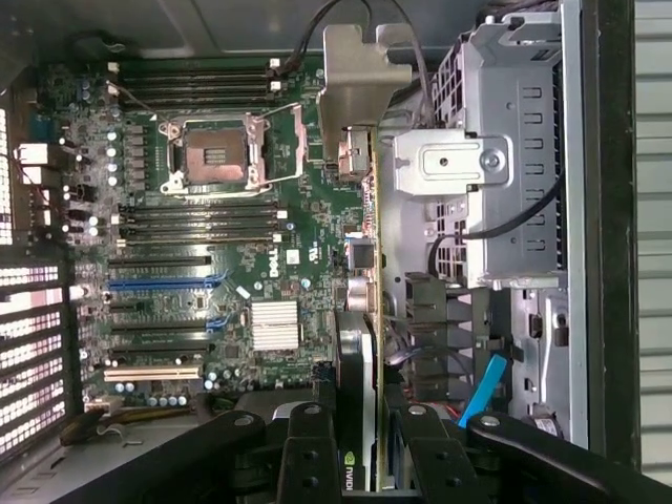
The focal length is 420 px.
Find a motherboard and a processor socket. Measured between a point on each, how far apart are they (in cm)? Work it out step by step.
Motherboard: pixel (211, 223), depth ≈ 38.2 cm
Processor socket: pixel (215, 160), depth ≈ 38.0 cm
Gap across the image ≈ 5.8 cm
Depth gap = 38.2 - 38.0 = 0.2 cm
Straight-line distance = sqrt(gap across the image^2 + depth gap^2) = sqrt(5.8^2 + 0.2^2) = 5.8 cm
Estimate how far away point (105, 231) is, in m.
0.381
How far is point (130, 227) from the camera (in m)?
0.376
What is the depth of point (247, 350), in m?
0.387
